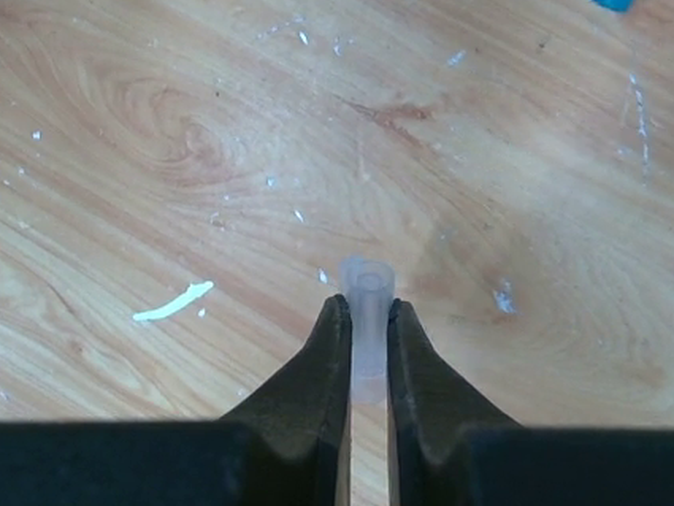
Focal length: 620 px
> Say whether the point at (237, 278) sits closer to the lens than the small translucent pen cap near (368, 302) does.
No.
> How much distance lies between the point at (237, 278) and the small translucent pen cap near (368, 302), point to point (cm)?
The distance is about 8.5 cm.
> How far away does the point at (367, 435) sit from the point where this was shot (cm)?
Maybe 21.3 cm.
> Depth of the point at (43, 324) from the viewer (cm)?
Estimated at 23.3 cm.
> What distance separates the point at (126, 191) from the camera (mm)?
Roughly 211 mm from the viewpoint.
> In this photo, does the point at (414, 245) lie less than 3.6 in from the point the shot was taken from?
No.
